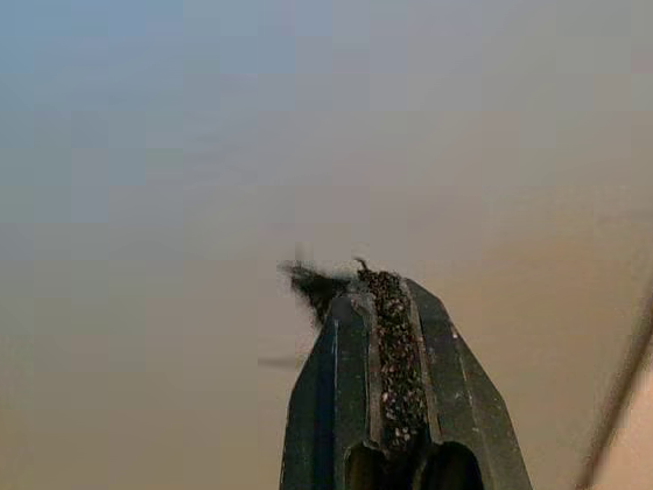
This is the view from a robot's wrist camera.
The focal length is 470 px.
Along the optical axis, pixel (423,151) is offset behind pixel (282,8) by 53 millimetres.
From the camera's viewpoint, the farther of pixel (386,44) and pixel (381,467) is pixel (386,44).
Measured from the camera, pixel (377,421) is 70 millimetres away.
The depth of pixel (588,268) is 346 millimetres.
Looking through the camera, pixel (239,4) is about 224 millimetres away.
